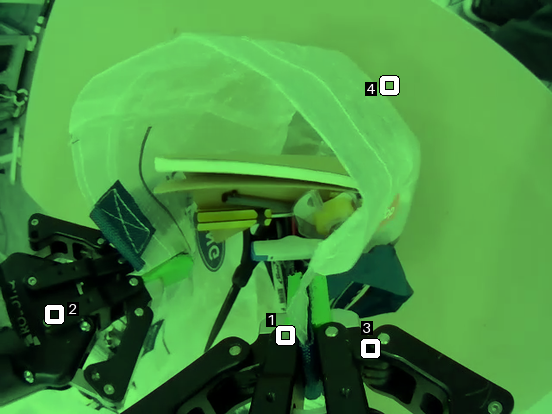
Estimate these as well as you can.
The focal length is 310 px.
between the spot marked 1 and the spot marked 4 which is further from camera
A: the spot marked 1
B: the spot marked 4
B
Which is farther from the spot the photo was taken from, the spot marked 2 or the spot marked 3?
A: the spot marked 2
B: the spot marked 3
A
